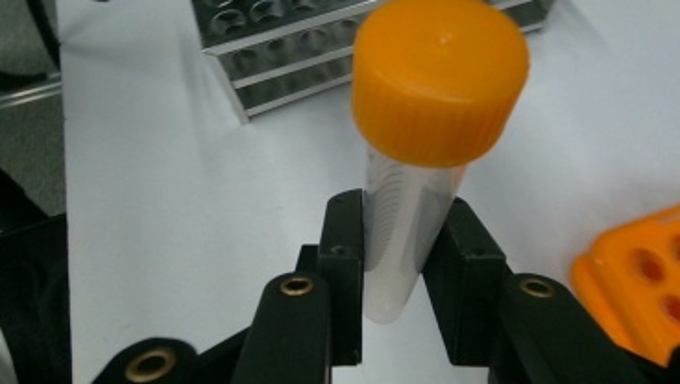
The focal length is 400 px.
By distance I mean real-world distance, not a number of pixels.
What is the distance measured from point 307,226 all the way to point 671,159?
0.788 feet

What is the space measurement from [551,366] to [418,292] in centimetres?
18.3

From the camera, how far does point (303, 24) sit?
23.0 cm

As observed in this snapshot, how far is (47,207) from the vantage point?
104.9 centimetres

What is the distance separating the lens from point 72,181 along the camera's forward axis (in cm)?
27.9

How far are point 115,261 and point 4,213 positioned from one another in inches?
13.68

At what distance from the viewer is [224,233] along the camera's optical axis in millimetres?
255

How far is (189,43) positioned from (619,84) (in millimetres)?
329

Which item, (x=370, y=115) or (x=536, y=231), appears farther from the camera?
(x=536, y=231)

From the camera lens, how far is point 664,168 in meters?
0.251

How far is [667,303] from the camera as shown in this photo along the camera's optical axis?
0.576 ft

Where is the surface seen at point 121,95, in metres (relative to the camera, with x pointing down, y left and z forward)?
(-0.074, 0.166, 0.309)

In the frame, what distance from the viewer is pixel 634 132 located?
10.39 inches

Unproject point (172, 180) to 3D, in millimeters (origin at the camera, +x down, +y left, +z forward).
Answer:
(-8, 113, 274)

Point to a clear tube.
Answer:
(405, 239)

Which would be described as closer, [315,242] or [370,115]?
[370,115]

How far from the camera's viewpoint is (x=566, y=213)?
0.243m

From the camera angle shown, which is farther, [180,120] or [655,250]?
[180,120]

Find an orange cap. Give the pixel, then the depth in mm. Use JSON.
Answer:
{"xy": [438, 76], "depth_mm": 42}
